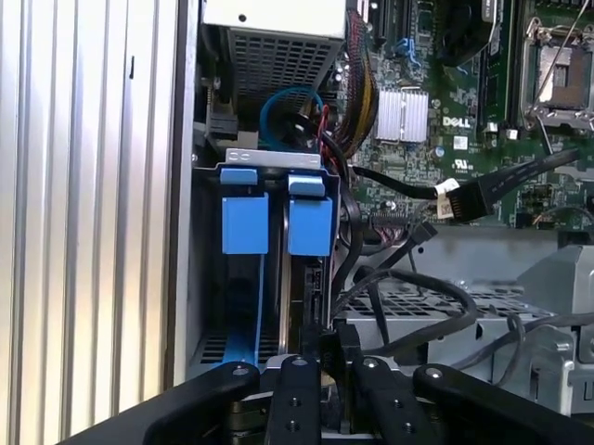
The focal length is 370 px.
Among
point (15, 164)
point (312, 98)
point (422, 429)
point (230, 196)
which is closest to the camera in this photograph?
point (422, 429)

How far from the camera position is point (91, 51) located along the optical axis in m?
0.302

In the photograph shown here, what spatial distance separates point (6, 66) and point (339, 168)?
0.282 meters

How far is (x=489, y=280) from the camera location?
349 mm

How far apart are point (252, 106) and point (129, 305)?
19.8cm

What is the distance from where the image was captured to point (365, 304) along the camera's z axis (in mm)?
278

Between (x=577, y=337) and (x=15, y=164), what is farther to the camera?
(x=15, y=164)

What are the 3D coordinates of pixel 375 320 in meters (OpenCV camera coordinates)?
(0.051, 0.061, 0.239)

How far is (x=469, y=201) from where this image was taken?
0.141 meters

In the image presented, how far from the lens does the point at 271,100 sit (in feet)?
0.745

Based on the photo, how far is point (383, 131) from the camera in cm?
30.8

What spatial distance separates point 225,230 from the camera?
167 mm

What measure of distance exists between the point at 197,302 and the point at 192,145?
4.32 inches

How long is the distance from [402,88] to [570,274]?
0.193 m

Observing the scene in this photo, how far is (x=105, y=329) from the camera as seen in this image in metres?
0.311

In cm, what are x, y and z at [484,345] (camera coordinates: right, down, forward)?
(12.7, 8.1, 24.8)

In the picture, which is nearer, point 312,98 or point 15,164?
point 312,98

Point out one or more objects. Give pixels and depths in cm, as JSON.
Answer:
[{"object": "green motherboard", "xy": [418, 158], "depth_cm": 32.0}]
